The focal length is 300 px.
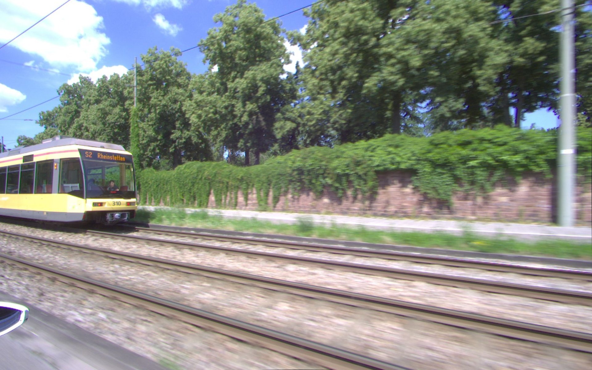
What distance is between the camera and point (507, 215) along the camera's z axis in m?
10.9

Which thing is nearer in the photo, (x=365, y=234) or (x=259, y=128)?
(x=365, y=234)

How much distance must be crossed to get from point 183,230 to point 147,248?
3532 millimetres

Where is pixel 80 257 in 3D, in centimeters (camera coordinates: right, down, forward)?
(-512, 153, 717)

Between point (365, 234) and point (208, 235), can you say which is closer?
point (365, 234)

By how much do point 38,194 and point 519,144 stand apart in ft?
59.4

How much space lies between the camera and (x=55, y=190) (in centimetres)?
1159

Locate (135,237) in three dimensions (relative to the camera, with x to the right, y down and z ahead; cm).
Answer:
(-503, 141, 948)

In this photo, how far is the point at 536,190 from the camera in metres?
10.5

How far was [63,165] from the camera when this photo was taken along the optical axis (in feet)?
36.4

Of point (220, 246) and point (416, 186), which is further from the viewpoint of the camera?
point (416, 186)

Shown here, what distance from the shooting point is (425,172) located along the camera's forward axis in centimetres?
1199

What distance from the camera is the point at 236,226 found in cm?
1072

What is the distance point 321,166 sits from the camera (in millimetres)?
14703

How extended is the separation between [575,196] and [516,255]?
6.04 m

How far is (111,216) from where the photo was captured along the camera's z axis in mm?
11333

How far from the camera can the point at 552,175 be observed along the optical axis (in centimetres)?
1031

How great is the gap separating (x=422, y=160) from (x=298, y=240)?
634cm

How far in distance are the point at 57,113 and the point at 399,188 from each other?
5294 cm

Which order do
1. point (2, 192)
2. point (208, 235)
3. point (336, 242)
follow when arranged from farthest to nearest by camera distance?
point (2, 192), point (208, 235), point (336, 242)

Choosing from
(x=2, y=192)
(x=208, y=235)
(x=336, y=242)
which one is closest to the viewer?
(x=336, y=242)

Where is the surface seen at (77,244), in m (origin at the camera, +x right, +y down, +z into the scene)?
(-5.84, 1.39, 8.09)

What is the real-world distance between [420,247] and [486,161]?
18.8ft
